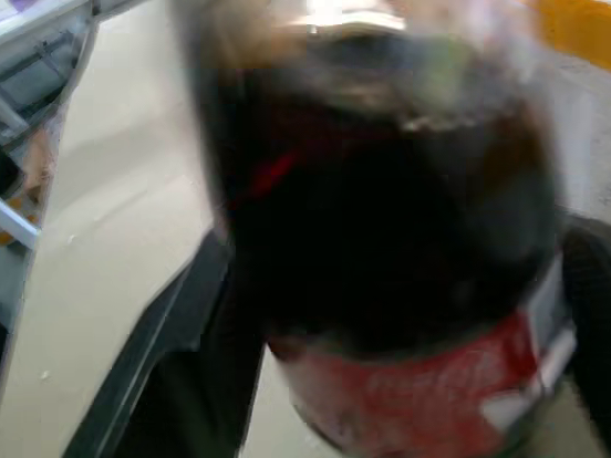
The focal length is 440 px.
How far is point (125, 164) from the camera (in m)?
0.313
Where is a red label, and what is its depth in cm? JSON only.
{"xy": [431, 392], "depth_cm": 6.0}
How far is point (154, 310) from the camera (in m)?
0.063
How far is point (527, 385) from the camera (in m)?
0.063
